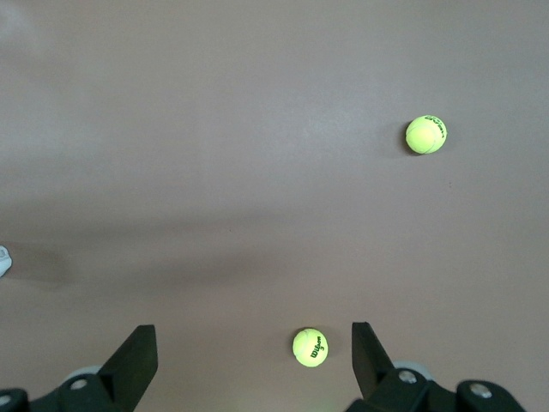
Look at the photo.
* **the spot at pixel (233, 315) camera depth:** 675 millimeters.
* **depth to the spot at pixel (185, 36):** 602 millimeters.
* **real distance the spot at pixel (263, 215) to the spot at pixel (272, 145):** 134 millimeters.
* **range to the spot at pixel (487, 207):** 640 millimeters.
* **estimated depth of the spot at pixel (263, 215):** 646 millimeters.
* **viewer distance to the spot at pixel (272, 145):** 628 millimeters.
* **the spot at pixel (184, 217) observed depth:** 649 millimeters.
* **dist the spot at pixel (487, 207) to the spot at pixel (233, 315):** 545 millimeters.
